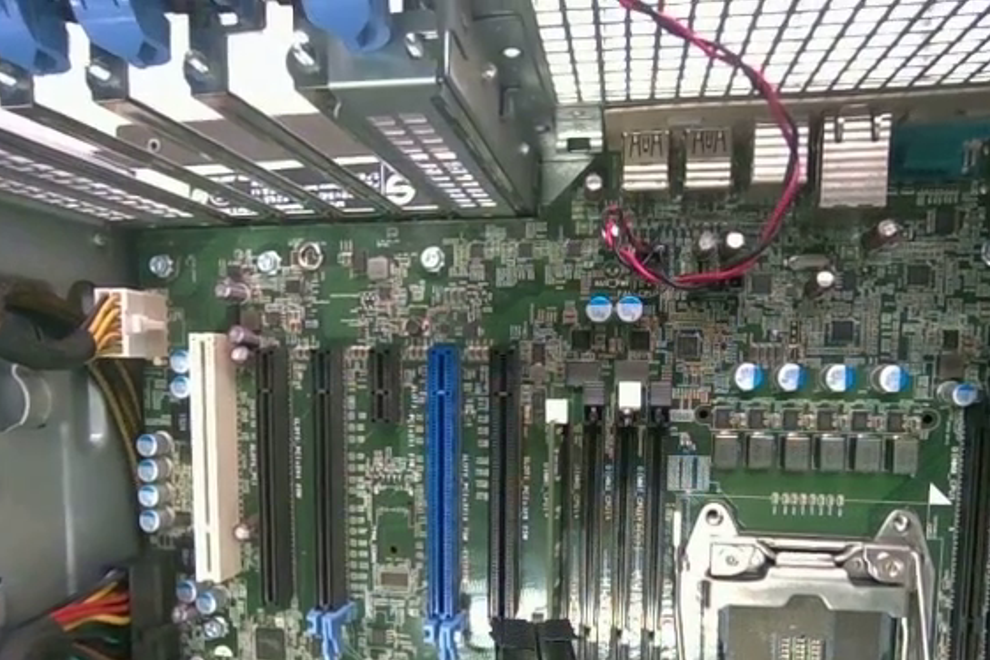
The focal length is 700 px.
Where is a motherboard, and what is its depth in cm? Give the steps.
Position in the image: (449, 429)
Edges: (140, 477), (971, 477)
Span in pixels = 971 − 140 = 831 px
Physical span ≈ 27.4 cm
Depth = focal length × physical span / span in pixels = 700 × 27.4 / 831 = 23.1 cm
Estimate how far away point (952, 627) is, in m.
0.21
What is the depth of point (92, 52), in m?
0.13
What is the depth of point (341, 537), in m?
0.24
